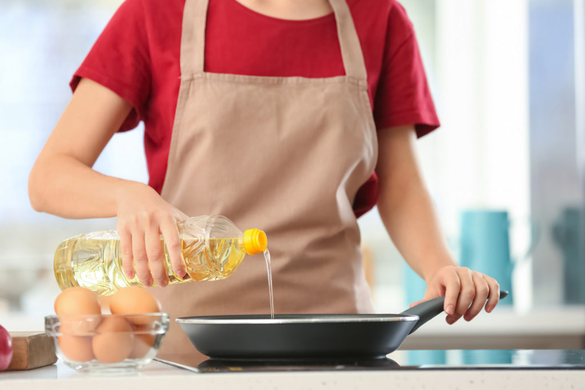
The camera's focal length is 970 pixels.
Input: Determine whether the egg located at (135, 303) is located at a distance greater than 1.5 meters from the camera. (Y/N)
Output: N
Input: Say how far pixel (103, 207) is from the black frying pan located at (307, 333). Answer in m. Roughly is fine. Digits only.
Output: 0.4
Input: Tell me how far into the scene the black frying pan located at (307, 333) sits, measured from the camera. Answer in m. Roughly is fine. Digits only.
Output: 1.0
Input: is the clear plastic bottle located at (197, 255) further away than 2.7 meters from cam
(Y/N)
Output: N
Input: In this picture, how far from the camera is the pan rim located at (296, 321)? Answer in m. Roughly is fine. Digits only.
Output: 1.0
